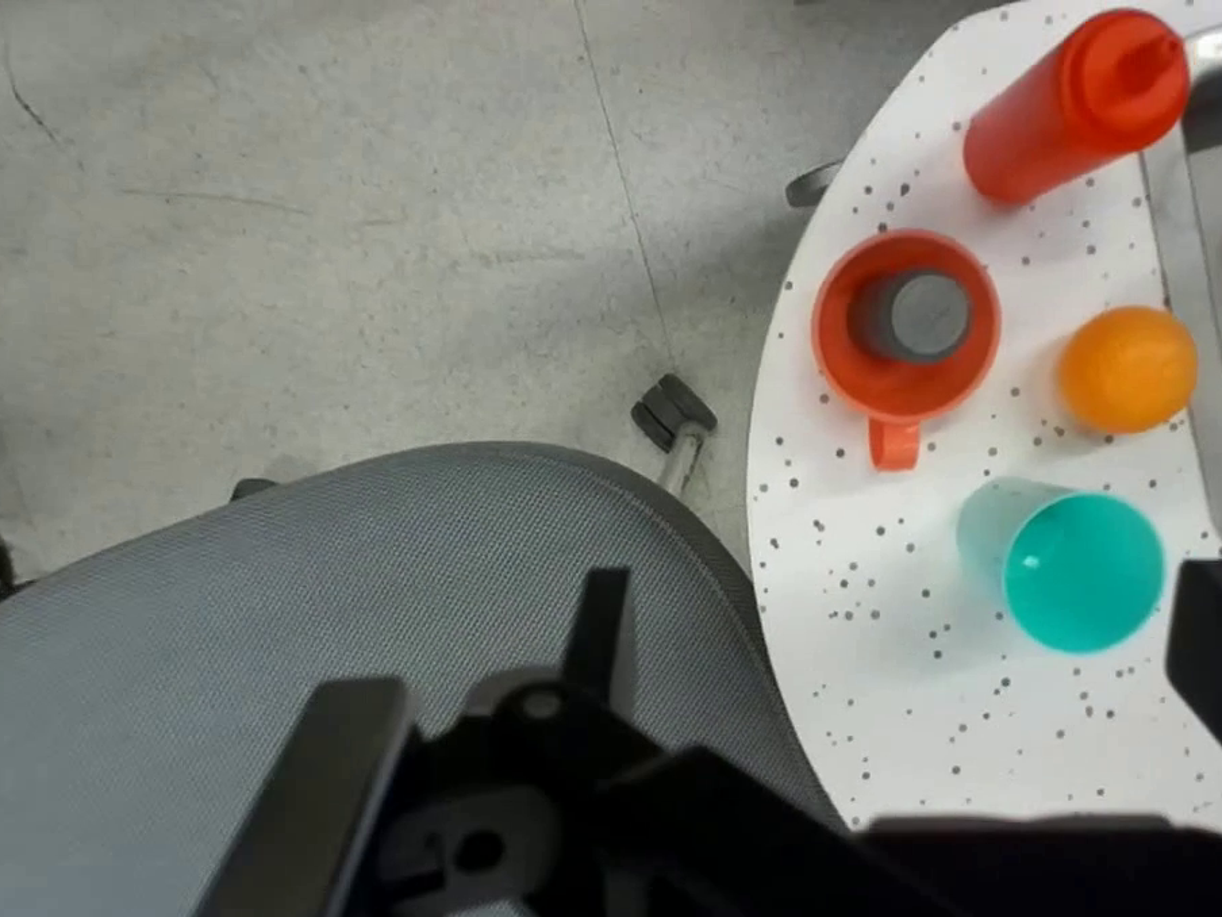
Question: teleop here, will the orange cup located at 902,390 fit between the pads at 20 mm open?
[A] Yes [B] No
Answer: [B]

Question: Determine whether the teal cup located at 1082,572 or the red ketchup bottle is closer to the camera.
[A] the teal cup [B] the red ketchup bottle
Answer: [B]

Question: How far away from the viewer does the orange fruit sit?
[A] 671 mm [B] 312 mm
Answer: [B]

